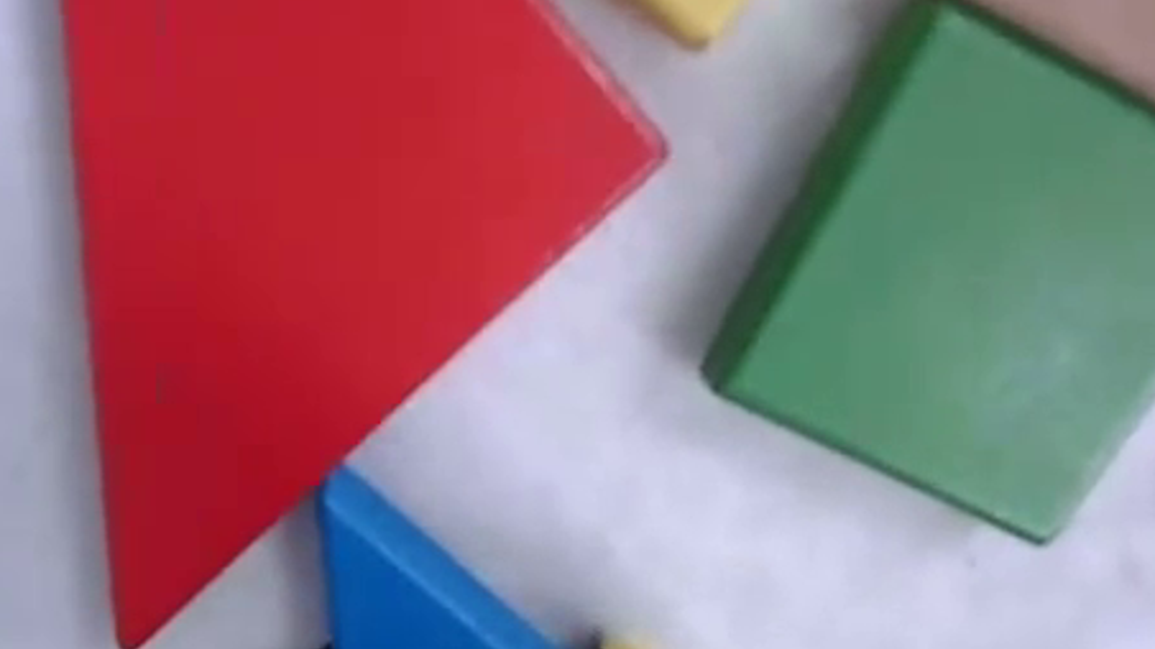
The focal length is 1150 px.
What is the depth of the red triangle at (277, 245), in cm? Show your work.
True span ≈ 4.4 cm
Endpoints: (82, 262), (601, 219)
Span in the image = √((601 - 82)² + (262 - 219)²) = 521 px
Distance = focal length × true span / span in the image = 1150 × 4.4 / 521 = 9.7 cm
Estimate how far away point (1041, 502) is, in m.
0.102
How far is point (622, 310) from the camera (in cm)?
10.8
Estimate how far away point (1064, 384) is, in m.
0.098
